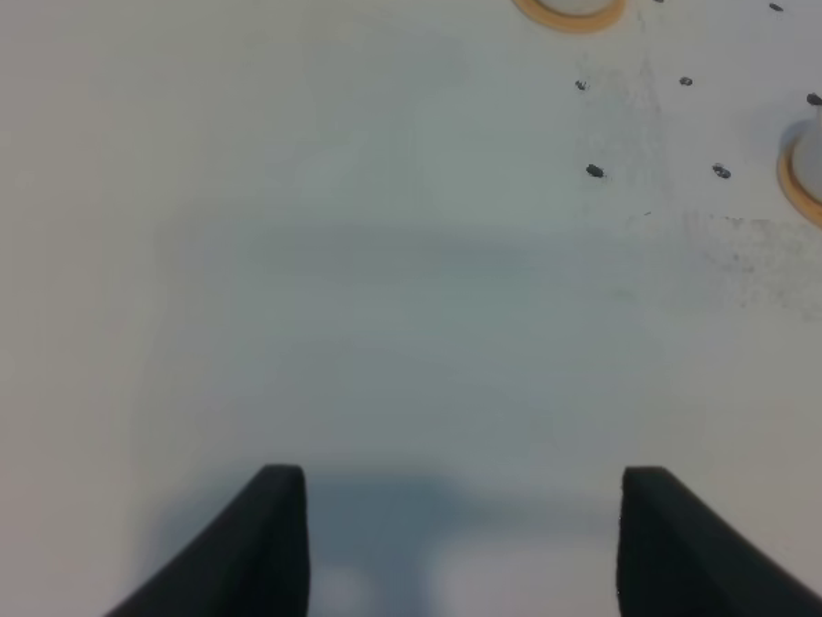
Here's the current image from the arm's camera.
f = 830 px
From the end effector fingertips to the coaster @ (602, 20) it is 413 mm.
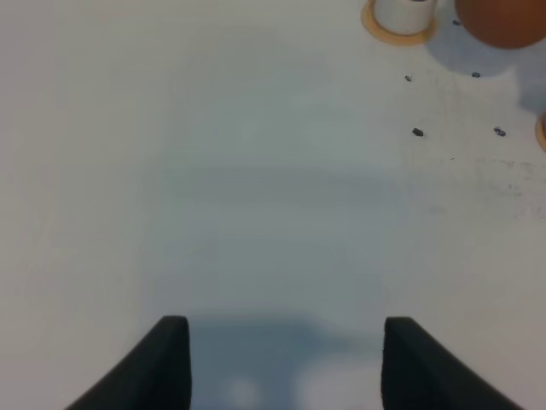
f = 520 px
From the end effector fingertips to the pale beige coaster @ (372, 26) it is 415 mm.
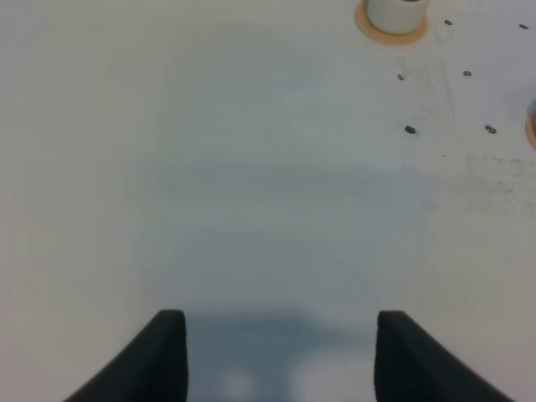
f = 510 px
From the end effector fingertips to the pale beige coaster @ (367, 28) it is 413 mm.
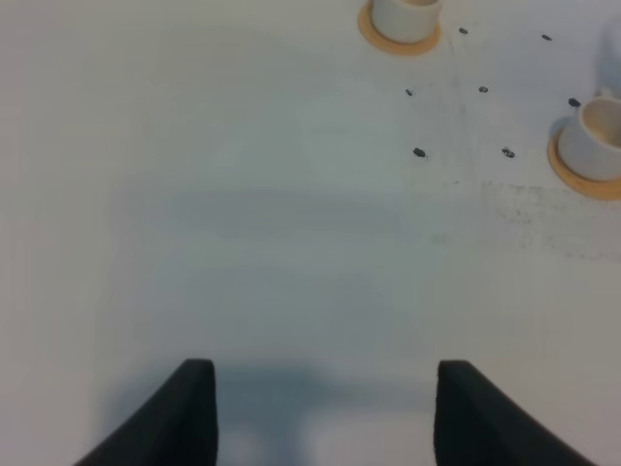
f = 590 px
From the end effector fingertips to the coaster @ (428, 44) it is 417 mm.
